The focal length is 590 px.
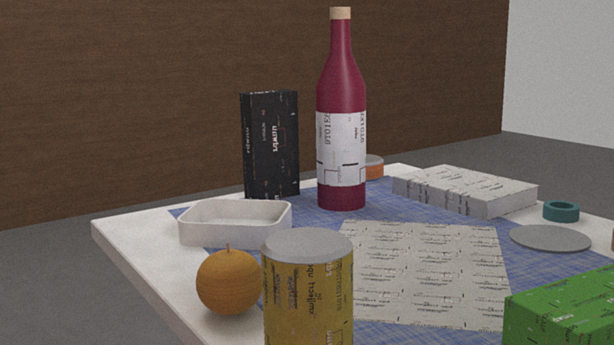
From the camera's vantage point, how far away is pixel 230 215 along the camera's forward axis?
86.4 cm

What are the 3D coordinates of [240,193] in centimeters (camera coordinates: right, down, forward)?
(-11.4, 3.6, 100.6)

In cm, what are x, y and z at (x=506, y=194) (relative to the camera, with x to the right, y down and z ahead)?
(29.3, 3.2, 86.5)

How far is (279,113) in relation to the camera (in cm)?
93.6

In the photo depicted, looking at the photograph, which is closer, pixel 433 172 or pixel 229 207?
pixel 229 207

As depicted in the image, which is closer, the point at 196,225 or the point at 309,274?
the point at 309,274

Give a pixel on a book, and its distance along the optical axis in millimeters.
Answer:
(466, 191), 883 millimeters

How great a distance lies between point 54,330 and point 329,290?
214.0 cm

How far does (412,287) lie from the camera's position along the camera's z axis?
2.087 feet

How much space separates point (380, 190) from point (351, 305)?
1.790 feet

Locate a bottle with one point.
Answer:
[340, 122]

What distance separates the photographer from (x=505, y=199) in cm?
86.2

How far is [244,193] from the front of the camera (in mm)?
1006

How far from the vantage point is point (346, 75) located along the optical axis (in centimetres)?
85.5

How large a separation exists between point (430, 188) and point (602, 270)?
42.8 centimetres

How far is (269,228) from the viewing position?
745 mm

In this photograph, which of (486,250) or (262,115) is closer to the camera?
(486,250)

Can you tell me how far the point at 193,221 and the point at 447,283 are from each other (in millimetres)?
368

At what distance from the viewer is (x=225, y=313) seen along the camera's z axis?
1.862 feet
